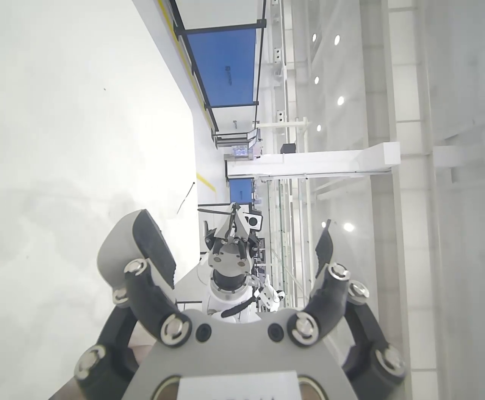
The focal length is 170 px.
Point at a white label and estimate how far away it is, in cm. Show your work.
Position in the image: (265, 385)
Edge pixels: (179, 385), (298, 385)
Size in the image = 298 - 179 = 119 px
Actual size ≈ 3.3 cm
Distance = focal length * actual size / size in the image = 170 * 3.3 / 119 = 4.7 cm
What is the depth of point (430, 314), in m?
2.122
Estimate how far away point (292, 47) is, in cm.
410.2
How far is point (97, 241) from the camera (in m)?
0.231
